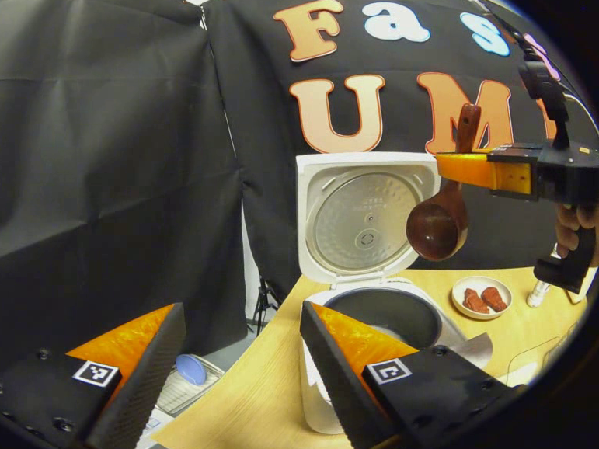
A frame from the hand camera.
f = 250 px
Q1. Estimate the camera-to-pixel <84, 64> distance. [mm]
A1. Close to 318 millimetres.

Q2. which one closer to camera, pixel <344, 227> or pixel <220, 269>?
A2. Pixel <344, 227> is nearer.

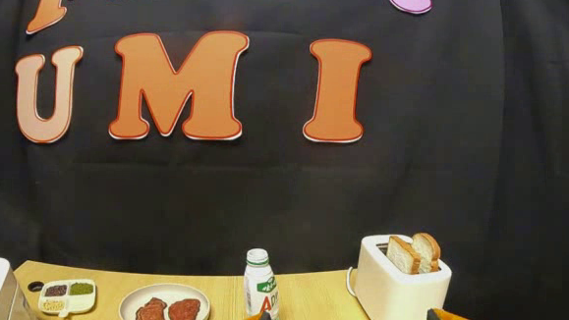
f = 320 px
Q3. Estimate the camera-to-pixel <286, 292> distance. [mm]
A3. Close to 663 millimetres.

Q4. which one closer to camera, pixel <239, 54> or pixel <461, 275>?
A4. Pixel <239, 54> is nearer.

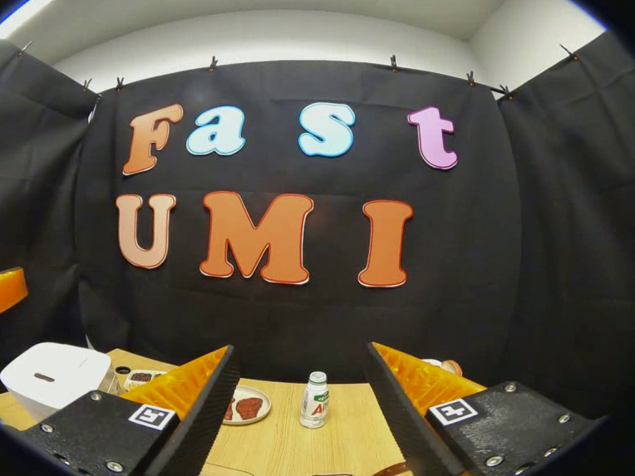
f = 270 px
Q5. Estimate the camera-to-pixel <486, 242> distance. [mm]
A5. Close to 797 millimetres.

